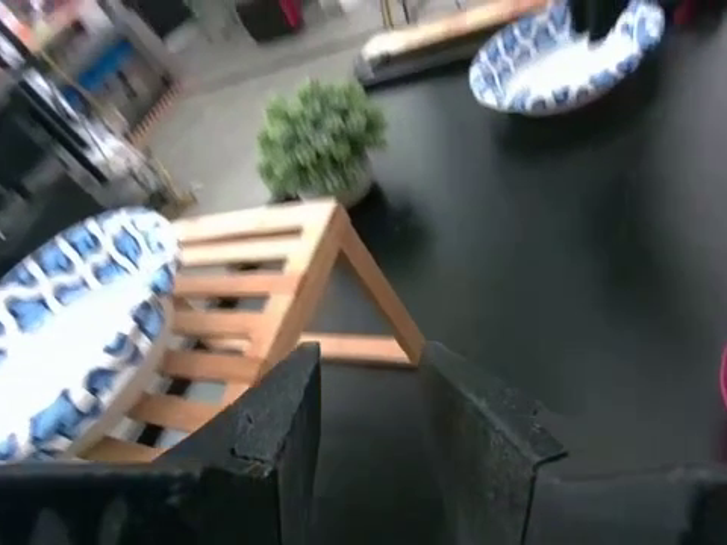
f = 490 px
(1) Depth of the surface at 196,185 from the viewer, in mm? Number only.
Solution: 2981
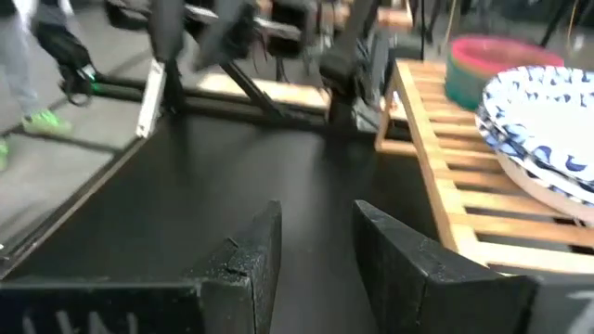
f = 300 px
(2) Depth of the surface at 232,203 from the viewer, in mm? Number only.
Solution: 481
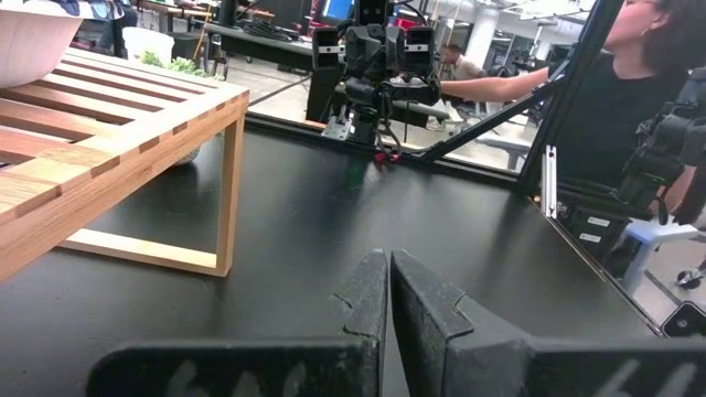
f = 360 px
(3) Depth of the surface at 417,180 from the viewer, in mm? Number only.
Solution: 687
